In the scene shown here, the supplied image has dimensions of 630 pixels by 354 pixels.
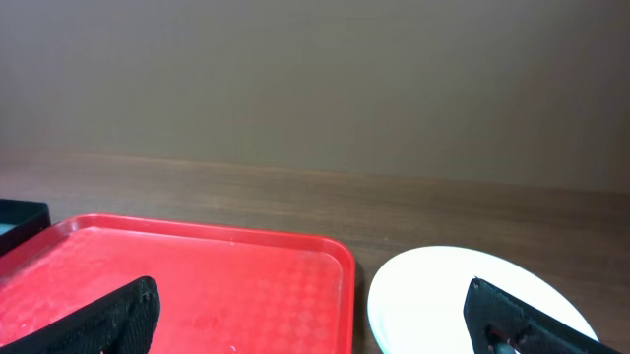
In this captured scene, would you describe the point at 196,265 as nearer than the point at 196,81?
Yes

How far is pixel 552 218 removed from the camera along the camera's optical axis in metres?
0.481

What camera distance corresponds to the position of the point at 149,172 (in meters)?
0.630

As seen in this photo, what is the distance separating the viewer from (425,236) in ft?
1.442

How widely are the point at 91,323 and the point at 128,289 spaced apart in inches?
0.56

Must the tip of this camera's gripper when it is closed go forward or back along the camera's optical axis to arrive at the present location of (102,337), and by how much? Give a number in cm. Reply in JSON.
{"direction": "back", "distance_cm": 2.4}

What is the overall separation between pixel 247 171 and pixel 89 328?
0.577 meters

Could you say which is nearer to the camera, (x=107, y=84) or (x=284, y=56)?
(x=284, y=56)

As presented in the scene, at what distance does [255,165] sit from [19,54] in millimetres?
550

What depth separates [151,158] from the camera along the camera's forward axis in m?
0.695

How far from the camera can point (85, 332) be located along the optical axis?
0.065 meters

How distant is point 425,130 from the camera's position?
0.578 meters

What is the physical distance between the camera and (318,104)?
1.948 ft

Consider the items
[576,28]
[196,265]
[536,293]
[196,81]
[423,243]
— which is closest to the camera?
[536,293]

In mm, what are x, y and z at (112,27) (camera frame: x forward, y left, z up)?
(605, 382, 285)

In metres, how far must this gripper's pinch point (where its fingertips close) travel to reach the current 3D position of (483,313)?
0.047

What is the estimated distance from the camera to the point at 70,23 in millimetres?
617

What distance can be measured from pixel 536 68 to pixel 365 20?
0.938 ft

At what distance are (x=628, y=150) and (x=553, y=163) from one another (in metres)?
0.109

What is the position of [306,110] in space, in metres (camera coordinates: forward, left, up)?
(0.603, 0.010, 0.123)

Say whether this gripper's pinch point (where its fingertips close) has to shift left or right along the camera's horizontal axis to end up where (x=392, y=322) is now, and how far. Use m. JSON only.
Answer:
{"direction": "right", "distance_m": 0.077}

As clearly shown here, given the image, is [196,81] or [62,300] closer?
[62,300]

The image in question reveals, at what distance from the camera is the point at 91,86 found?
665mm

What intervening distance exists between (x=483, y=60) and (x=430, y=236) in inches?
12.04

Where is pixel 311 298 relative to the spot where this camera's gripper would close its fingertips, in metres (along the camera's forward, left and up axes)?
(0.240, 0.000, -0.094)

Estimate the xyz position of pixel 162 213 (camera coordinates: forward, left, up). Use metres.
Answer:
(0.491, 0.230, -0.059)

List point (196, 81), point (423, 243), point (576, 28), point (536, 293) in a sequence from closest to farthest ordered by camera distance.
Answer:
1. point (536, 293)
2. point (423, 243)
3. point (576, 28)
4. point (196, 81)
